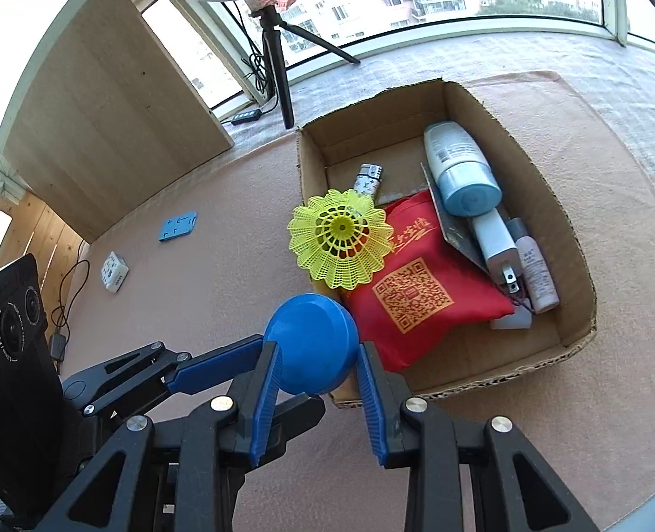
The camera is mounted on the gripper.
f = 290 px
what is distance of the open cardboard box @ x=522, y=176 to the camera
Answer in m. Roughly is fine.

0.17

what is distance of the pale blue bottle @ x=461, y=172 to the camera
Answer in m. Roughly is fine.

0.18

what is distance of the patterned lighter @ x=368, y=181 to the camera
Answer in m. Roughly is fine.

0.26

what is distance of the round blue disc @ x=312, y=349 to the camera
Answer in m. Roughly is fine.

0.12

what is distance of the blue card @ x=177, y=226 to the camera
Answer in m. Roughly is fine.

0.39

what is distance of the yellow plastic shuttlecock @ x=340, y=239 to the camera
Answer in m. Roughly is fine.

0.19

